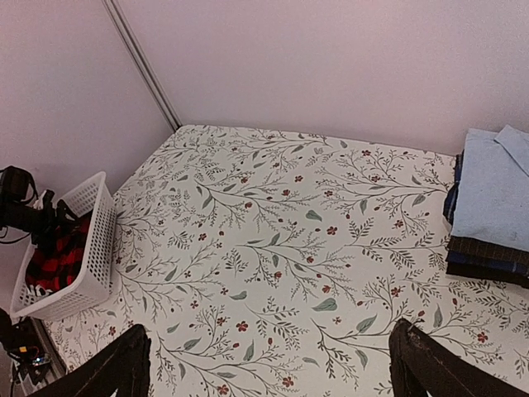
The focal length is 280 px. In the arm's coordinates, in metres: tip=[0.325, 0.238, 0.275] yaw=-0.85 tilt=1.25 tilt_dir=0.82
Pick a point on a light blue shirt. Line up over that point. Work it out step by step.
Light blue shirt: at (491, 214)
Where the gripper would land: (335, 394)
Error right in the image ≈ 0.218 m
Error up in the image ≈ 0.131 m
Image right, in the arm's axes = (cos(yaw), sin(yaw)) = (cos(-0.85), sin(-0.85)) = (0.660, -0.751)
Image up, in the arm's axes = (-sin(yaw), cos(yaw)) = (0.751, 0.660)
Move = error right · image right + error up · image up = 0.218 · (0.660, -0.751) + 0.131 · (0.751, 0.660) = (0.242, -0.077) m
Goal = tip + move = (0.325, 0.238) + (0.242, -0.077) = (0.567, 0.161) m
Distance to move = √(0.242² + (-0.077)²) = 0.254 m
Already lined up (within 0.02 m)? 0.254 ≥ 0.02, so no
